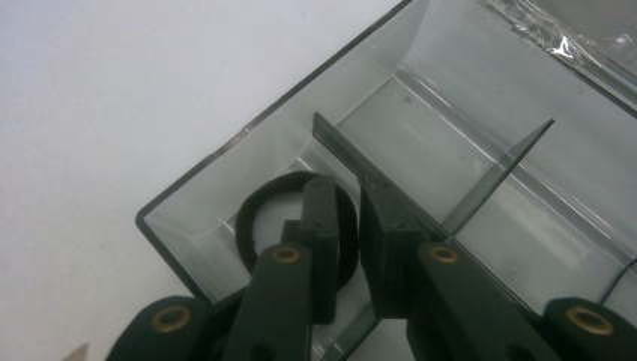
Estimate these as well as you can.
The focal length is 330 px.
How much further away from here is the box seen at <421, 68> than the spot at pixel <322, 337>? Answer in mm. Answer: 30 mm.
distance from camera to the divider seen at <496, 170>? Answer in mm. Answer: 133 mm.
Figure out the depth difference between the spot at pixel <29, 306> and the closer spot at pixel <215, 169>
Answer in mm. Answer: 27 mm.
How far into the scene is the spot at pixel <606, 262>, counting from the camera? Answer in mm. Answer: 122 mm.
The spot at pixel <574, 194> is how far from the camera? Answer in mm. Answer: 128 mm.
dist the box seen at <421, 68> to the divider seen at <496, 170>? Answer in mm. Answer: 55 mm.
